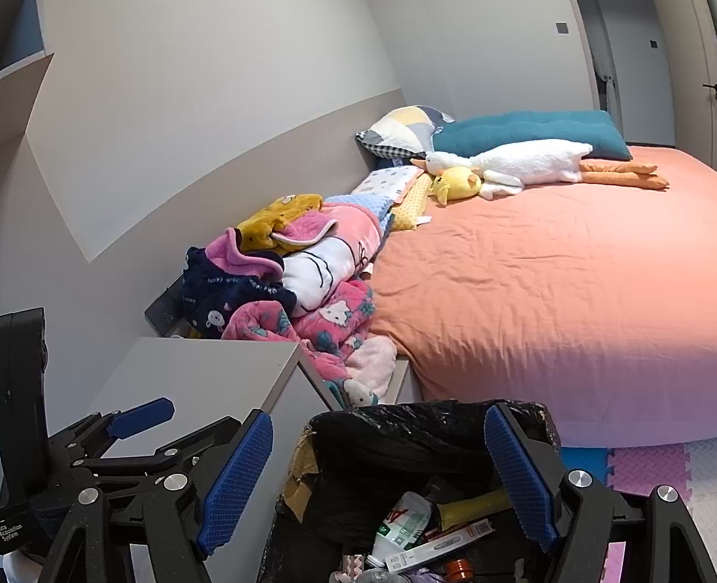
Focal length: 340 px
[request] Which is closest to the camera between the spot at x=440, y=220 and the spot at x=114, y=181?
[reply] the spot at x=114, y=181
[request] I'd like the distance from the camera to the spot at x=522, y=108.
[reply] approximately 211.6 centimeters
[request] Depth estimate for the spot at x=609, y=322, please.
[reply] approximately 59.9 centimeters
